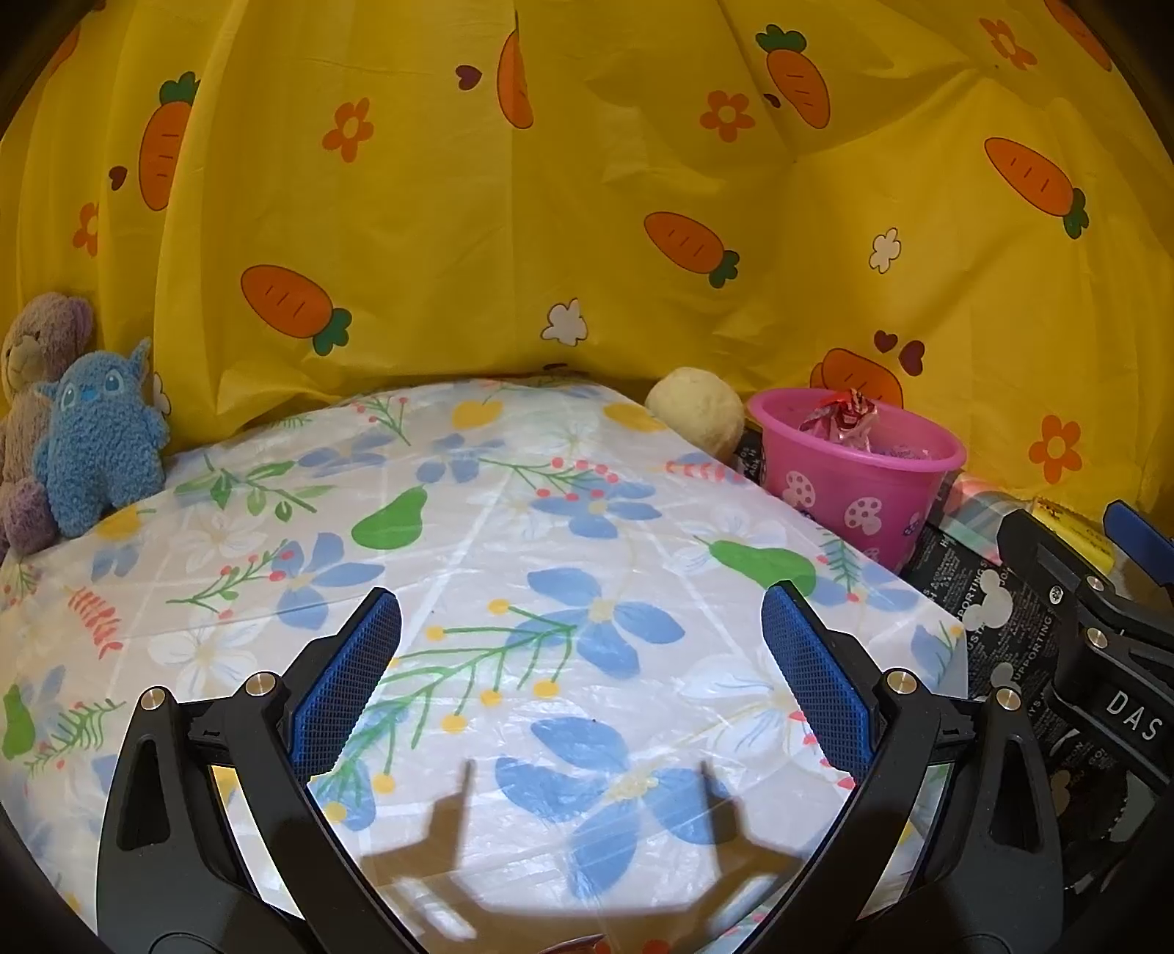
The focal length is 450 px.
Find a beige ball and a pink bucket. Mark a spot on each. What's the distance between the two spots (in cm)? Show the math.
Beige ball: at (695, 402), depth ≈ 55.7 cm
Pink bucket: at (870, 498), depth ≈ 31.6 cm
Difference across the image ≈ 14.5 cm
Depth difference = 55.7 - 31.6 = 24.1 cm
Total distance = sqrt(difference across the image^2 + depth difference^2) = sqrt(14.5^2 + 24.1^2) = 28.1 cm
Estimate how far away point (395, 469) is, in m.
0.41
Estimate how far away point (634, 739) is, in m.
0.18
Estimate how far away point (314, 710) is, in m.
0.06
